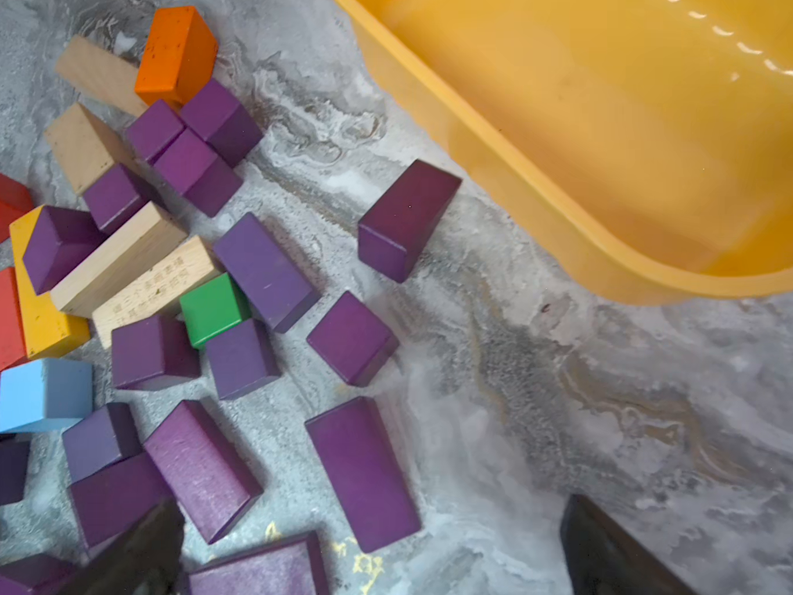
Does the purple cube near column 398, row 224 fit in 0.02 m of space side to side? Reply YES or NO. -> NO
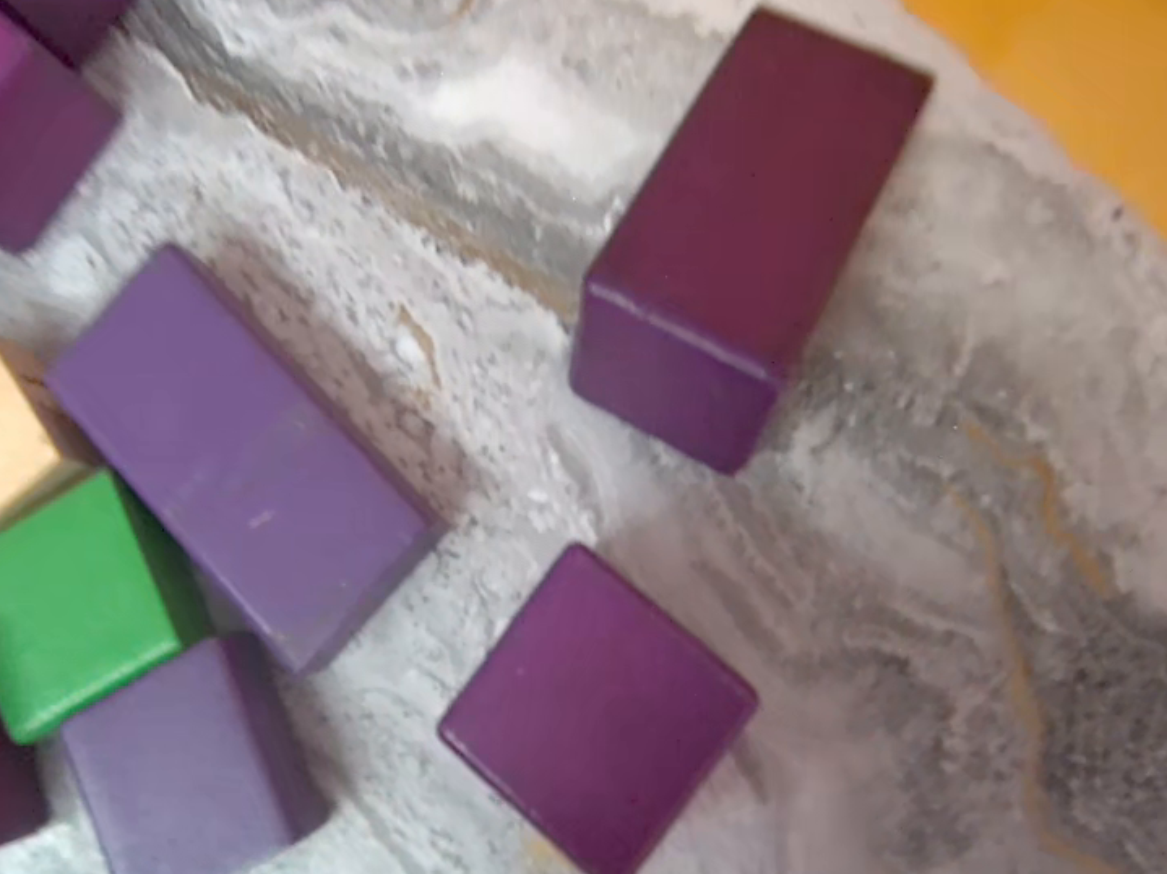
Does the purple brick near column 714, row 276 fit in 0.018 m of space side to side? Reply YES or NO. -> NO
